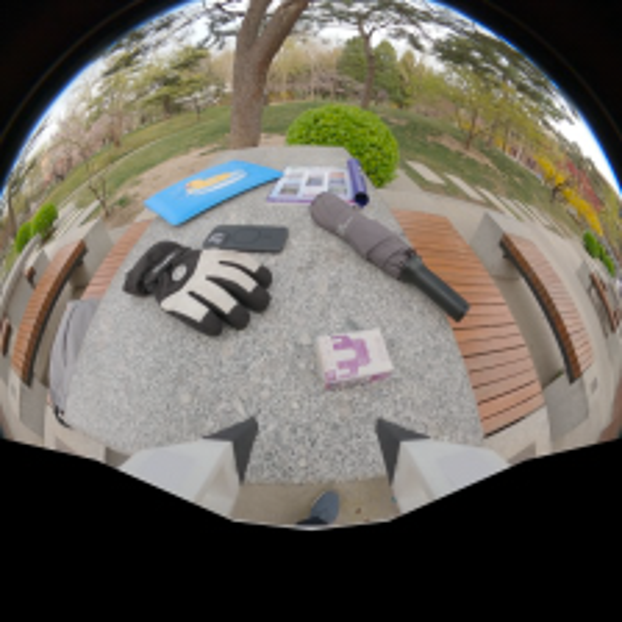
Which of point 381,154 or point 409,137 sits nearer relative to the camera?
point 381,154

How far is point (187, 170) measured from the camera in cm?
248.9

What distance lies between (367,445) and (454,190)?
3377 mm

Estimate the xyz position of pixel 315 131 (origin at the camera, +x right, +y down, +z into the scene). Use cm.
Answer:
(3.0, -137.6, 146.3)

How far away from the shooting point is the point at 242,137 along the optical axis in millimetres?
2175

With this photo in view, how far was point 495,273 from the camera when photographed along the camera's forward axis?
4.335ft

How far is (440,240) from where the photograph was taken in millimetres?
1004

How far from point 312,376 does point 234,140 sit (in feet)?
9.82

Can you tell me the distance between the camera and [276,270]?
14.14 inches

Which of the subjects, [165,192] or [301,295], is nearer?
[301,295]

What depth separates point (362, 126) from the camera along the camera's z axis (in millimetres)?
1392

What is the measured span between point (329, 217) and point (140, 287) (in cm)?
33.5

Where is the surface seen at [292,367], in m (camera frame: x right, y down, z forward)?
(-0.020, 0.061, 0.262)

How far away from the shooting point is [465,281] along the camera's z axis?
0.83 m

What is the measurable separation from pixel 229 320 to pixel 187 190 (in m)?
0.47

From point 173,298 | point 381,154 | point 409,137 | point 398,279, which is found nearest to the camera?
point 173,298

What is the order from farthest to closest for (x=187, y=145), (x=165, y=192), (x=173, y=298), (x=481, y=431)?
(x=187, y=145) > (x=165, y=192) > (x=173, y=298) > (x=481, y=431)

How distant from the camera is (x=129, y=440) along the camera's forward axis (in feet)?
0.61

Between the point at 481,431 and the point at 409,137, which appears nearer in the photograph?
the point at 481,431

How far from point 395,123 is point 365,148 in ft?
13.23

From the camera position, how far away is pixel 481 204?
7.953ft

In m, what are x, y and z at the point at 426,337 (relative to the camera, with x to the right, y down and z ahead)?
(0.149, 0.032, 0.290)

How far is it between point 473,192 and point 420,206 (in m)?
2.22
